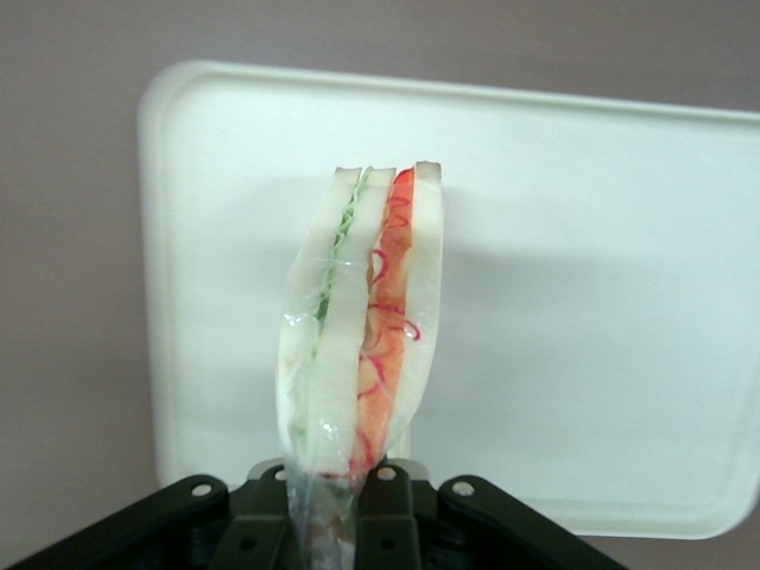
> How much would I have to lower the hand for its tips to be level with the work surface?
11.2 cm
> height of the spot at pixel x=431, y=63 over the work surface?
0.0 cm
